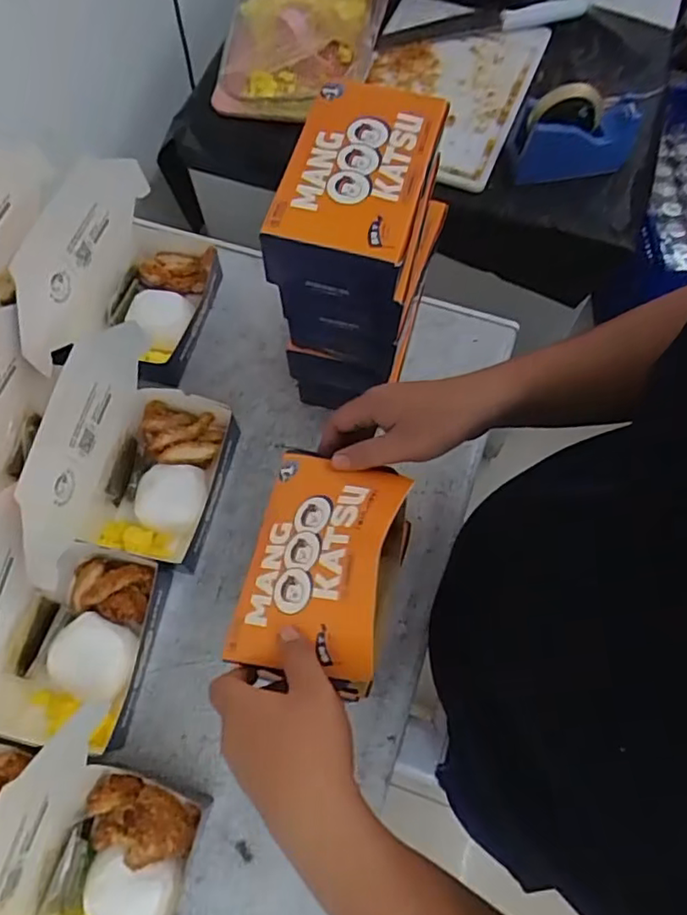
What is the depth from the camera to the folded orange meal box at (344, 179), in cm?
51.1
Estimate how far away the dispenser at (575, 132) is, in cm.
81.9
